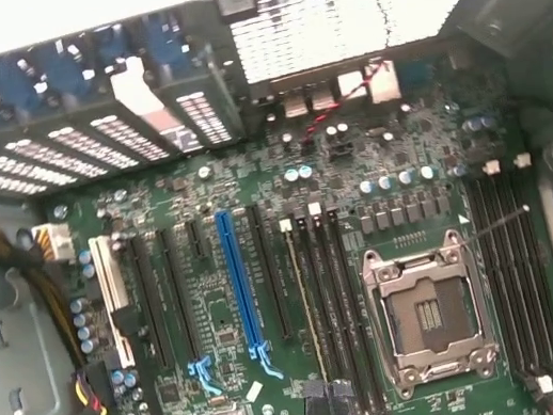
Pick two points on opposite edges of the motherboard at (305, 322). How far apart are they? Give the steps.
True size ≈ 30.4 cm
Edge pixels: (111, 374), (552, 258)
Apparent size = √((552 - 111)² + (374 - 258)²) = 456 px
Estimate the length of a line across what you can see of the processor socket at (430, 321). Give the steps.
True size ≈ 8.4 cm
Edge pixels: (413, 255), (445, 377)
Apparent size = √((445 - 413)² + (377 - 255)²) = 126 px
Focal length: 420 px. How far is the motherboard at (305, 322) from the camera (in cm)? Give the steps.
Distance = focal length × true size / apparent size = 420 × 30.4 / 456 = 28.0 cm
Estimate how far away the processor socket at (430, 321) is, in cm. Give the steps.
Distance = focal length × true size / apparent size = 420 × 8.4 / 126 = 28.0 cm
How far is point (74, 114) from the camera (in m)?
0.175
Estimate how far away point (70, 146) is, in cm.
20.8
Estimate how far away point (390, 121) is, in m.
0.280
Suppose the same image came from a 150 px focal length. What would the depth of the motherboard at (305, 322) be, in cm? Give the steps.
Distance = focal length × true size / apparent size = 150 × 30.4 / 456 = 10.0 cm
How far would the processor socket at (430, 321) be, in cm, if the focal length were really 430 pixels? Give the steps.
Distance = focal length × true size / apparent size = 430 × 8.4 / 126 = 28.7 cm
